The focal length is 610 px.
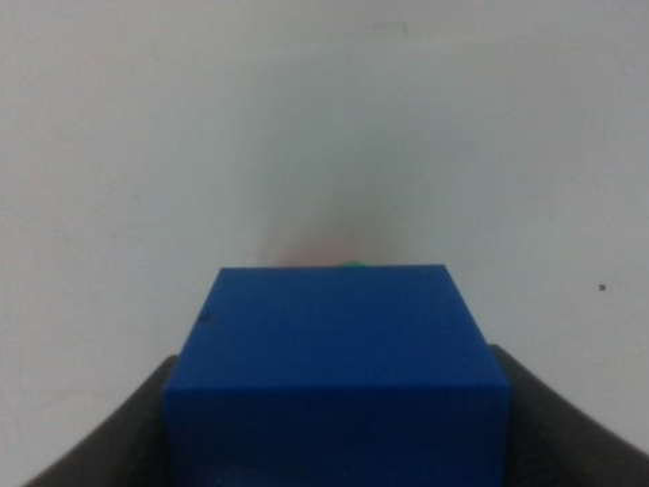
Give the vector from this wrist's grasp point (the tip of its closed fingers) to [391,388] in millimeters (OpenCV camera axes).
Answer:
(5, -8, -32)

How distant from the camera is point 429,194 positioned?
0.277m

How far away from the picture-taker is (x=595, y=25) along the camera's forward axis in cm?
27.8

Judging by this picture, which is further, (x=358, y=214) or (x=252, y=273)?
(x=358, y=214)

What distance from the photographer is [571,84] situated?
0.279m

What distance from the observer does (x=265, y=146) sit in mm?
273

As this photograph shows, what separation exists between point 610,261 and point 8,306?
270 millimetres

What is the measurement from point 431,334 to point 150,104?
0.667 ft

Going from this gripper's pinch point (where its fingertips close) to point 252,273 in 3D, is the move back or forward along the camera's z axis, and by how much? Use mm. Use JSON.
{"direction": "forward", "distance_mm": 26}

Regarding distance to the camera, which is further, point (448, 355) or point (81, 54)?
point (81, 54)

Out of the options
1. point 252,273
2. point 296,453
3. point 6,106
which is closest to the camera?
point 296,453

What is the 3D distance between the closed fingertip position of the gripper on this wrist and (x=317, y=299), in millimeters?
20

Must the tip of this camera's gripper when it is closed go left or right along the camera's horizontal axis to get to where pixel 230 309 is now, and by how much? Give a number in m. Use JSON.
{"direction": "left", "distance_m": 0.023}

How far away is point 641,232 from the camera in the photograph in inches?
11.11

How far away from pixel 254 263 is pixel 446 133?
10.4 cm

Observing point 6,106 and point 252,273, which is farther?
point 6,106

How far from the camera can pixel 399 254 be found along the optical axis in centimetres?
27.7

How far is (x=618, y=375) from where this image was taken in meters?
0.284

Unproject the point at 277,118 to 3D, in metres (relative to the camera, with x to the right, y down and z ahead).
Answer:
(-0.021, -0.056, 0.273)

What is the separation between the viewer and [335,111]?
27.4 cm

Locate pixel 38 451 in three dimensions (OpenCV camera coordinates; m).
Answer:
(-0.126, 0.091, 0.271)

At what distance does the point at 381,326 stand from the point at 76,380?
204 mm

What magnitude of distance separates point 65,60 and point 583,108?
231 millimetres

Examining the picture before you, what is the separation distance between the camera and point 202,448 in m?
0.083

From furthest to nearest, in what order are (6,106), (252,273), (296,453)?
1. (6,106)
2. (252,273)
3. (296,453)

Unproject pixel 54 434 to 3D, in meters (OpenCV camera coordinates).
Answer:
(-0.119, 0.084, 0.271)
